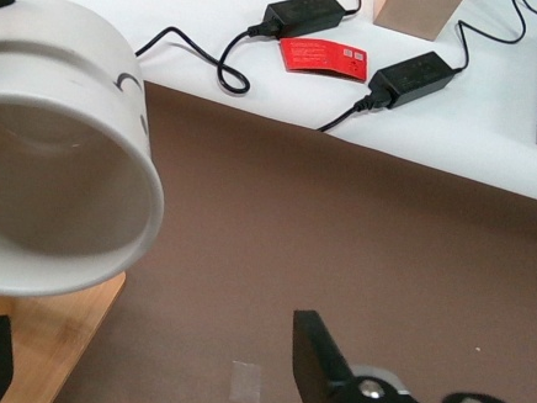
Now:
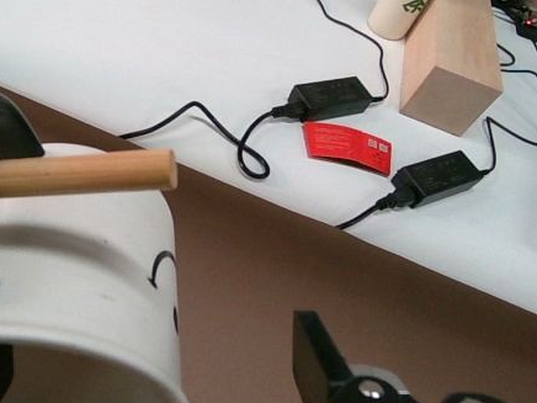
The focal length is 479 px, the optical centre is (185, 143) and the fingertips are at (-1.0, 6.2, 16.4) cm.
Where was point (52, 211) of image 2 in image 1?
[25, 31]
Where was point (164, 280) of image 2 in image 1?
[129, 90]
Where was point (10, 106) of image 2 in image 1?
out of view
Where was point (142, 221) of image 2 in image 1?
[105, 47]
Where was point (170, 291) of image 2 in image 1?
[136, 101]
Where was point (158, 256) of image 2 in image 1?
[122, 74]
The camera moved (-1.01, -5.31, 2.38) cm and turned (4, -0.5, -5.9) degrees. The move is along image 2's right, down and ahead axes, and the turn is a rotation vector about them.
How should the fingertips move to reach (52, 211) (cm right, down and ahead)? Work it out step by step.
In image 1: (25, 31)
Lens distortion: small
With the camera's turn undone = (25, 31) rotated by (-4, 0.5, 5.9) degrees = (42, 51)
Shift in y = 51 - 211 = -160 px
Pixels from centre = 51 - 143 = -92 px
Depth = (focal length * move down - pixels from centre * move ahead) / shift = (479 * (-5.31) - (-92) * 2.38) / (-160) = (-2543.49 - (-218.96)) / (-160) = -2324.53 / (-160) = 14.5 cm
Right of the camera = (x - centre x) * depth / focal length = (52 - 185) * 14.5 / 479 = -4.0 cm
Down from the camera = (y - centre y) * depth / focal length = (211 - 143) * 14.5 / 479 = 2.1 cm
Offset = (right, down, depth) - fingertips = (-4.0, 2.1, 14.5) - (-1.0, 6.2, 16.4) = (-3.0, -4.1, -1.9) cm
If I closed now, would that point be between the fingertips? no
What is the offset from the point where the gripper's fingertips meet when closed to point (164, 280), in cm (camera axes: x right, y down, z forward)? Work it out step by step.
In image 1: (129, 90)
Lens distortion: small
With the camera's turn undone = (129, 90) rotated by (-4, 0.5, 5.9) degrees = (138, 118)
Shift in y = 118 - 280 = -162 px
Pixels from centre = 118 - 143 = -25 px
Depth = (focal length * move down - pixels from centre * move ahead) / shift = (479 * (-5.31) - (-25) * 2.38) / (-162) = (-2543.49 - (-59.5)) / (-162) = -2483.99 / (-162) = 15.3 cm
Right of the camera = (x - centre x) * depth / focal length = (164 - 185) * 15.3 / 479 = -0.7 cm
Down from the camera = (y - centre y) * depth / focal length = (280 - 143) * 15.3 / 479 = 4.4 cm
Offset = (right, down, depth) - fingertips = (-0.7, 4.4, 15.3) - (-1.0, 6.2, 16.4) = (0.3, -1.8, -1.1) cm
If I closed now, would that point be between the fingertips? no
